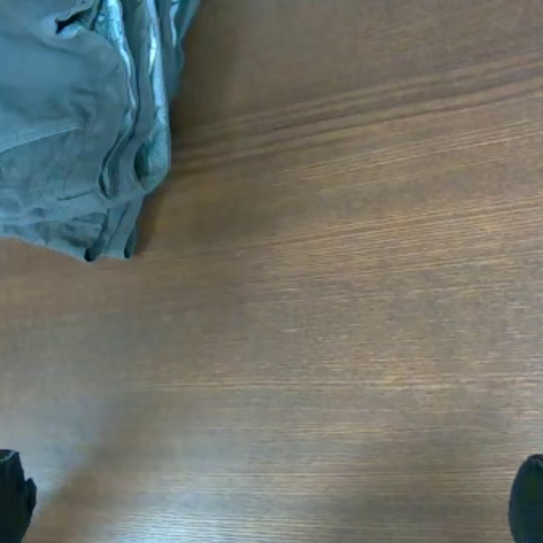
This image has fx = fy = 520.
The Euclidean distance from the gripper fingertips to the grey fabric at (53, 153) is 42 centimetres.
